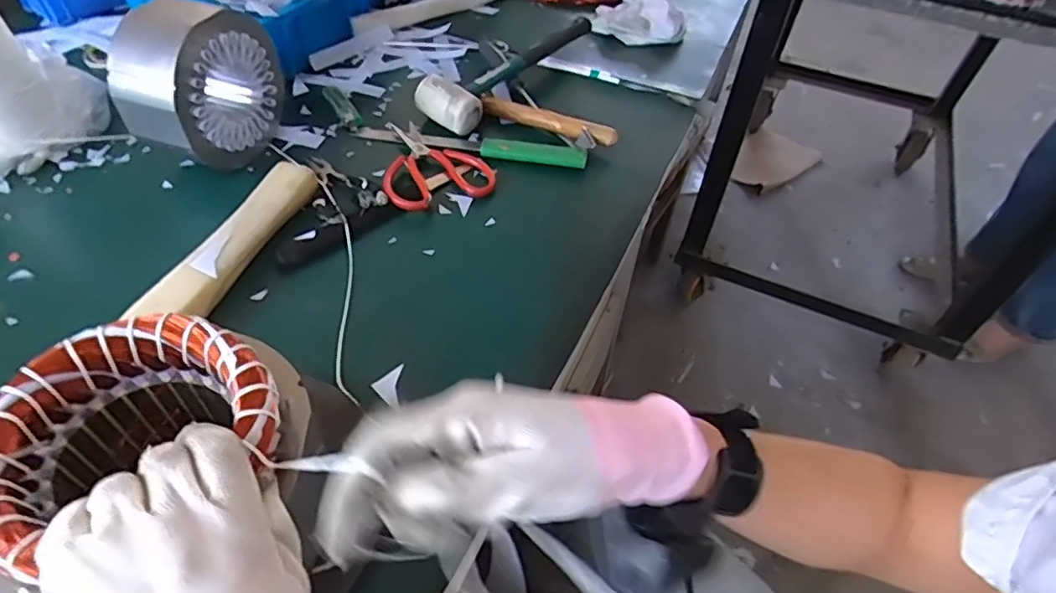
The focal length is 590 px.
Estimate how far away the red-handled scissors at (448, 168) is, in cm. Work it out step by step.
Edge pixels: (389, 128), (493, 170)
True size across the view ≈ 12.1 cm
Apparent size = sqrt((493 - 389)^2 + (170 - 128)^2) = 112 px
Depth = focal length * true size / apparent size = 590 * 12.1 / 112 = 63.7 cm
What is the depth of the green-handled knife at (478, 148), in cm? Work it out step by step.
Edge pixels: (354, 132), (587, 160)
True size across the view ≈ 26.6 cm
Apparent size = sqrt((587 - 354)^2 + (160 - 132)^2) = 235 px
Depth = focal length * true size / apparent size = 590 * 26.6 / 235 = 66.8 cm
